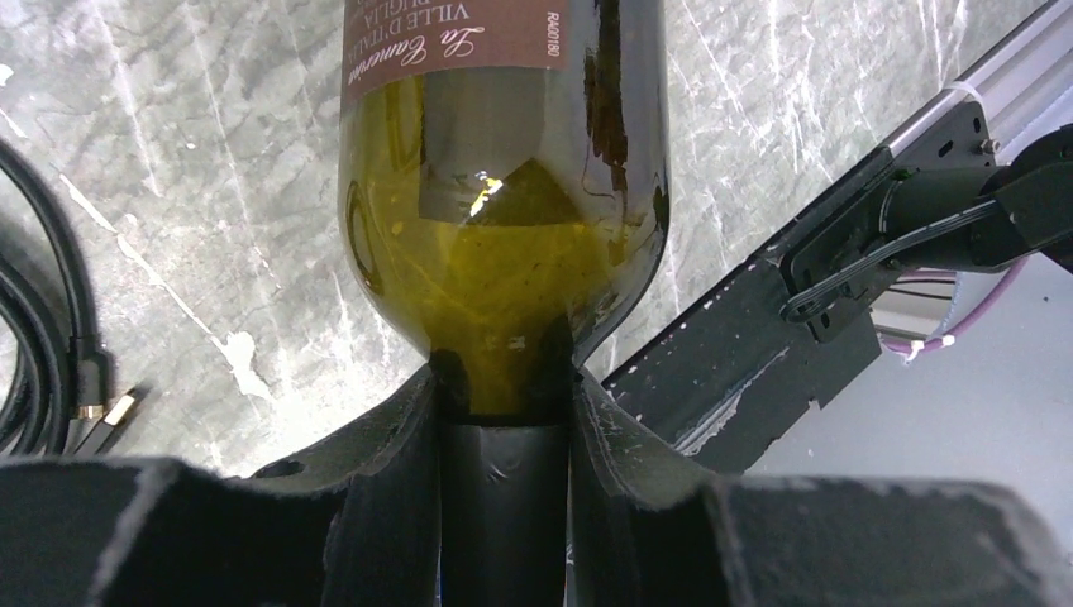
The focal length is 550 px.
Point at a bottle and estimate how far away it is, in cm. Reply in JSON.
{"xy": [504, 202], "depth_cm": 9.6}
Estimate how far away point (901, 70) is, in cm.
35.8
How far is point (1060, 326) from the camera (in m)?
0.478
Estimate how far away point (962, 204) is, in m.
0.306
